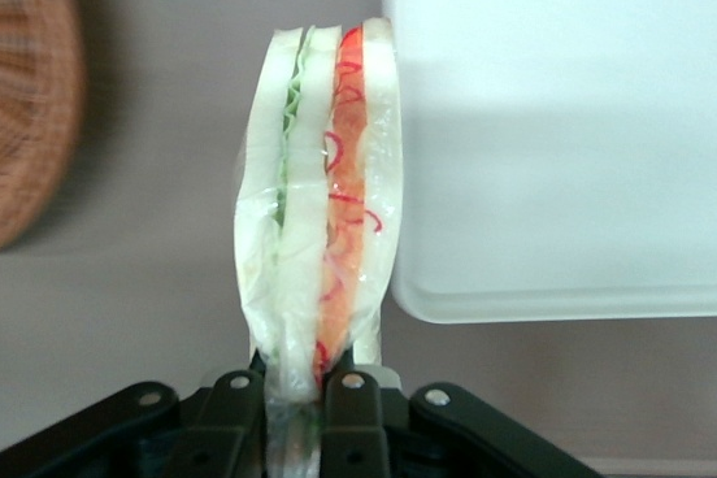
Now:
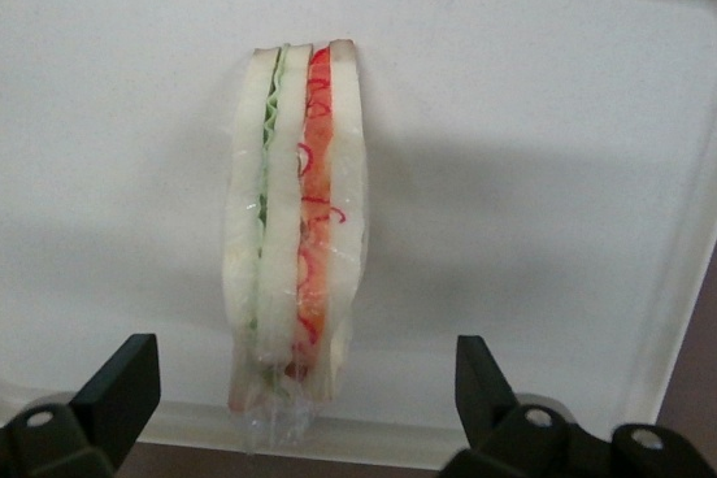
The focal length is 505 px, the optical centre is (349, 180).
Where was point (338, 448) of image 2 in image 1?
[690, 309]
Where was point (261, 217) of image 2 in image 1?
moved
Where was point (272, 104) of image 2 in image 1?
moved
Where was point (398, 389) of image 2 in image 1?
out of view
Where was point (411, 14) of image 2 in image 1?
out of view
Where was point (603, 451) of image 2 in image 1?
on the gripper
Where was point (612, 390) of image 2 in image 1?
out of view
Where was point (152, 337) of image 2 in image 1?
on the gripper
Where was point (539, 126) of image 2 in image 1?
out of view
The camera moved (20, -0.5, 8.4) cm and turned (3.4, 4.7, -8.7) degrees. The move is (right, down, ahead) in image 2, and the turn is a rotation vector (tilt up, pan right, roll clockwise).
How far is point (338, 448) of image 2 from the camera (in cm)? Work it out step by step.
In image 1: (690, 309)
Lens distortion: small
With the camera's turn undone = (690, 309) rotated by (-3.4, -4.7, 8.7) degrees = (614, 380)
Shift in x = 614 - 338 = 276 px
Pixels from centre = 614 - 349 = 265 px
Depth = (focal length · move right - pixels from centre · move ahead) / shift = (505 · 20 - 265 · 8.4) / 276 = (10100 - 2226) / 276 = 7874 / 276 = 28.5 cm
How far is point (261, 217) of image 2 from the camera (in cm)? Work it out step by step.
In image 1: it moved, so can't triangulate
Depth by eye ≈ 17.8 cm
